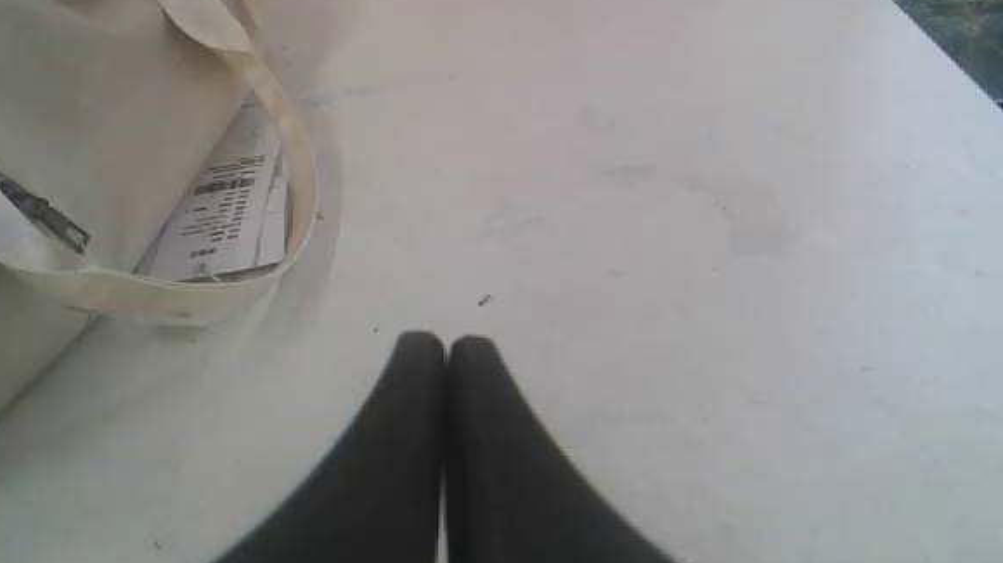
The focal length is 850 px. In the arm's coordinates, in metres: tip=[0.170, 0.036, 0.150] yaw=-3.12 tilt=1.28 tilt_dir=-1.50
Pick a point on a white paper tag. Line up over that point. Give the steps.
White paper tag: pixel (232, 210)
Spot straight below the gripper: below the image
Offset right in the image: about -0.126 m
Offset up in the image: about 0.243 m
Image right, in the arm's axes = (cos(yaw), sin(yaw)) = (cos(-3.12), sin(-3.12)) = (-1.000, -0.022)
Image up, in the arm's axes = (-sin(yaw), cos(yaw)) = (0.022, -1.000)
Move = offset right * image right + offset up * image up = -0.126 * (-1.000, -0.022) + 0.243 * (0.022, -1.000) = (0.131, -0.240) m
New position = tip + move = (0.170, 0.036) + (0.131, -0.240) = (0.301, -0.204) m
Length of the move = sqrt(0.131^2 + (-0.240)^2) = 0.273 m
Lined up before the move (within 0.02 m)? 0.273 >= 0.02, so no
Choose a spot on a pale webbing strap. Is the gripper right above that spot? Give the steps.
Pale webbing strap: pixel (187, 0)
Spot straight below the gripper: below the image
Offset right in the image: about -0.125 m
Offset up in the image: about 0.278 m
Image right, in the arm's axes = (cos(yaw), sin(yaw)) = (cos(-3.12), sin(-3.12)) = (-1.000, -0.022)
Image up, in the arm's axes = (-sin(yaw), cos(yaw)) = (0.022, -1.000)
Move = offset right * image right + offset up * image up = -0.125 * (-1.000, -0.022) + 0.278 * (0.022, -1.000) = (0.131, -0.275) m
New position = tip + move = (0.170, 0.036) + (0.131, -0.275) = (0.301, -0.239) m
Length of the move = sqrt(0.131^2 + (-0.275)^2) = 0.305 m
Lined up (within 0.02 m)? 0.305 >= 0.02, so no
